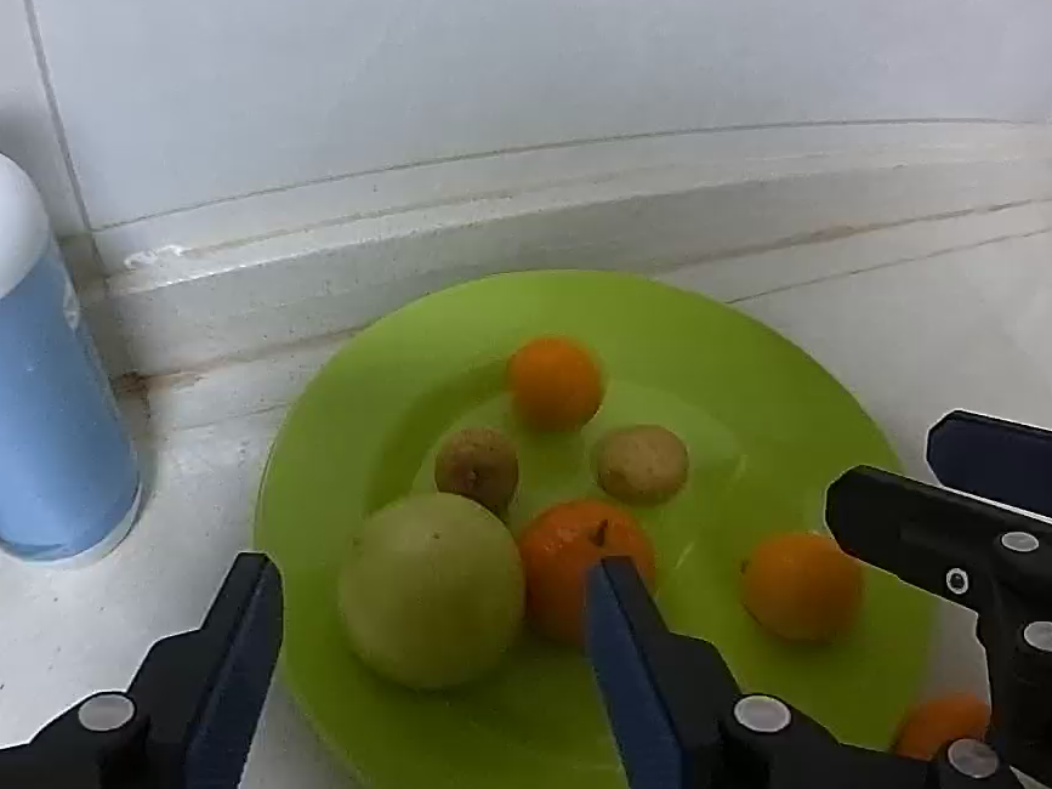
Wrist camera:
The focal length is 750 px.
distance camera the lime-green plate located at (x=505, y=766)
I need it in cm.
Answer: 17.3 cm
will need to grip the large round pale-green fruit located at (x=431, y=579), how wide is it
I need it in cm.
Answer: 4.6 cm
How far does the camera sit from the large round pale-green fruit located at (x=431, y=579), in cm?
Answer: 17.0 cm
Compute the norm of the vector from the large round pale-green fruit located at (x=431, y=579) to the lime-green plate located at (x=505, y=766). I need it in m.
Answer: 0.056 m
